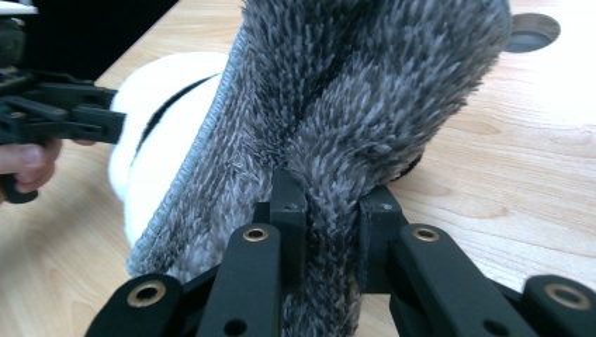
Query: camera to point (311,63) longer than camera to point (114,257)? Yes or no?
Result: no
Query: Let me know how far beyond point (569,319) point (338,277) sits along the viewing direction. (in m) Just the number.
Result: 0.037
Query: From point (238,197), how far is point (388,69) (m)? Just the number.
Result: 0.066
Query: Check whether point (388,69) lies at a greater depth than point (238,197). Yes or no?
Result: no
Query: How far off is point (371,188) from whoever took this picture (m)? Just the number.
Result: 0.085
